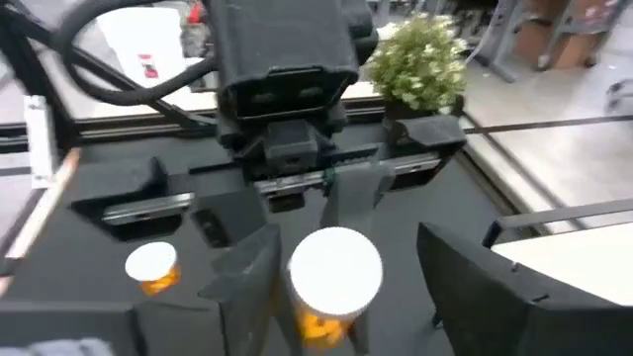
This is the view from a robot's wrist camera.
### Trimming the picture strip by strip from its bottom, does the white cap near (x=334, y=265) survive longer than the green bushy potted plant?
No.

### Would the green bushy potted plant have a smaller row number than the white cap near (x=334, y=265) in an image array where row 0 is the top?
Yes.

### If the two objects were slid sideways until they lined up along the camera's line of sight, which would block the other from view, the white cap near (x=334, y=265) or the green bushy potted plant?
The white cap.

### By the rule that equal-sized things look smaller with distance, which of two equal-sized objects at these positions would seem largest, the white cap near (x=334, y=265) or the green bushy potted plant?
The white cap.

